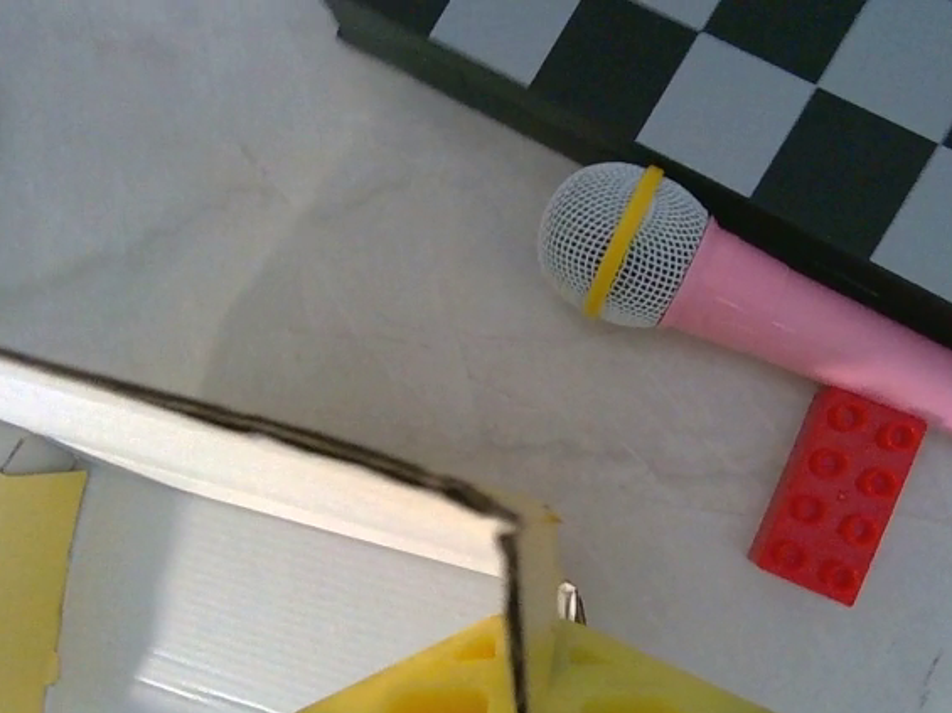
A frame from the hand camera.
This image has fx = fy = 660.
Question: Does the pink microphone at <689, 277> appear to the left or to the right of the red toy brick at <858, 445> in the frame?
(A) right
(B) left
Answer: B

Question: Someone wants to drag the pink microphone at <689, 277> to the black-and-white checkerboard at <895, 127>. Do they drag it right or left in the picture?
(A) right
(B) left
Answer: A

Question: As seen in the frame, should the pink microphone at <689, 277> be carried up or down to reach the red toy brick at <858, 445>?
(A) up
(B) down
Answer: B

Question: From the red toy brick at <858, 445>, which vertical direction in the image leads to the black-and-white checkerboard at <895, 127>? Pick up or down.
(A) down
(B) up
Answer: B

